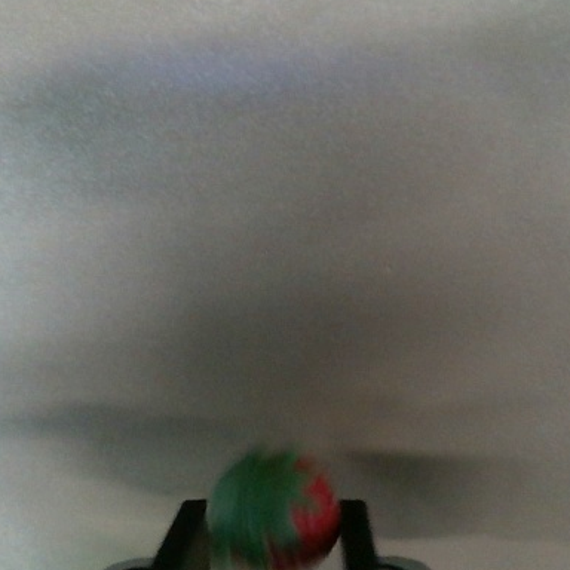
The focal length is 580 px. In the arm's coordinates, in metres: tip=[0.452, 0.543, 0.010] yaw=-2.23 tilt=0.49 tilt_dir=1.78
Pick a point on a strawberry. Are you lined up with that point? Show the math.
Strawberry: at (270, 514)
Spot straight below the gripper: (283, 509)
Offset right in the picture ≈ 0.007 m, after correcting for the viewing angle (in raw pixels, the point is left of the landing spot)
Offset up in the picture ≈ 0.024 m
Picture right, in the arm's axes = (cos(yaw), sin(yaw)) = (cos(-2.23), sin(-2.23)) = (-0.612, -0.790)
Picture up, in the arm's axes = (-sin(yaw), cos(yaw)) = (0.790, -0.612)
Move = offset right * picture right + offset up * picture up = 0.007 * (-0.612, -0.790) + 0.024 * (0.790, -0.612) = (0.015, -0.020) m
Target = tip + move = (0.452, 0.543) + (0.015, -0.020) = (0.467, 0.523) m
Length of the move = sqrt(0.015^2 + (-0.020)^2) = 0.025 m
Lined up (within 0.02 m)? 0.025 >= 0.02, so no
